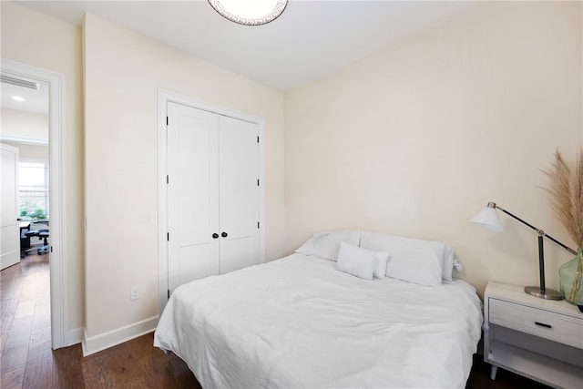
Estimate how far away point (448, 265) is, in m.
1.940
